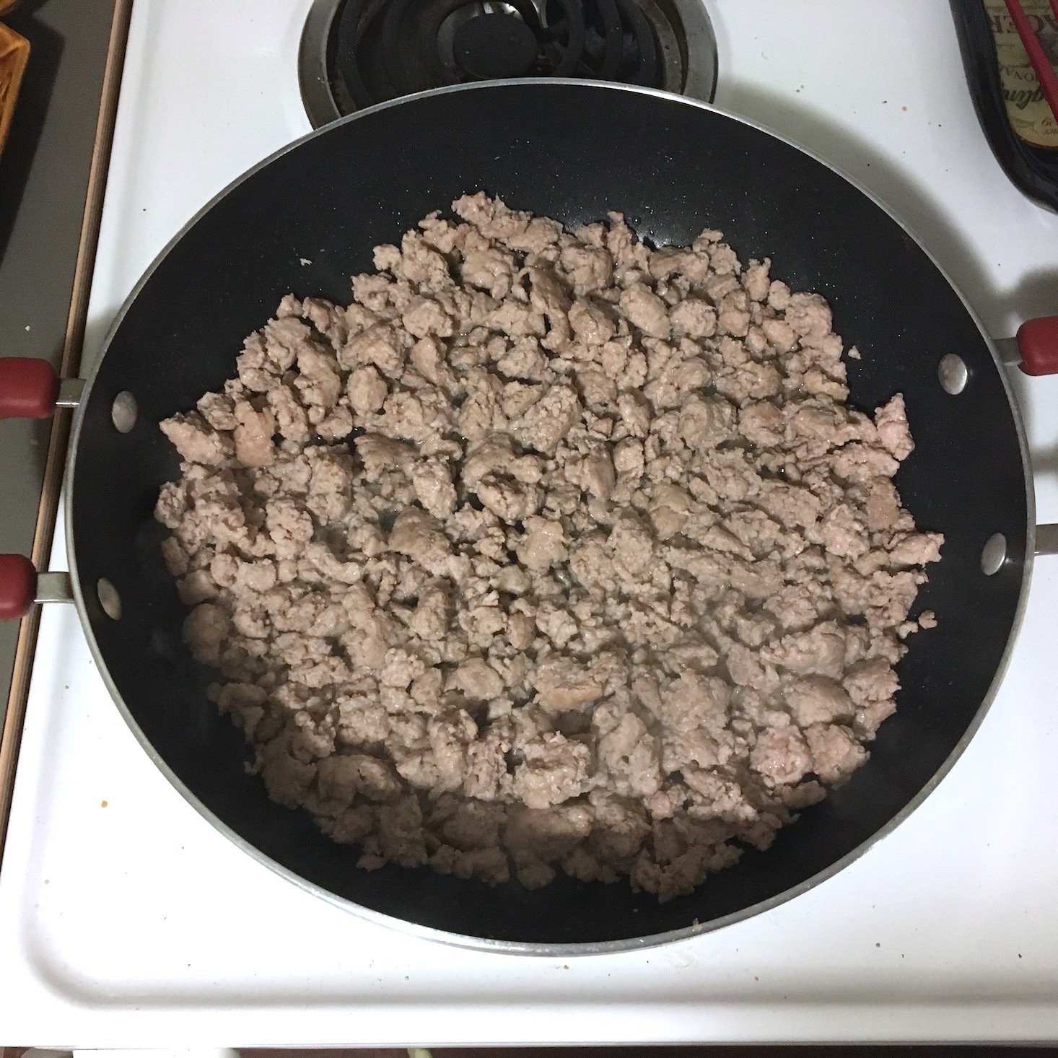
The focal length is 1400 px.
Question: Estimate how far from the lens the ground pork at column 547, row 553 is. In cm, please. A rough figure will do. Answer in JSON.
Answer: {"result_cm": 58}

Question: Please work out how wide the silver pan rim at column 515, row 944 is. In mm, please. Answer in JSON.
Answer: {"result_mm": 334}

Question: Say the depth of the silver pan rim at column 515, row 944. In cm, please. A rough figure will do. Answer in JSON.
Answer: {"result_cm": 48}

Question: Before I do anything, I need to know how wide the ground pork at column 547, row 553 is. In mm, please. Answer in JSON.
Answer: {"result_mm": 274}

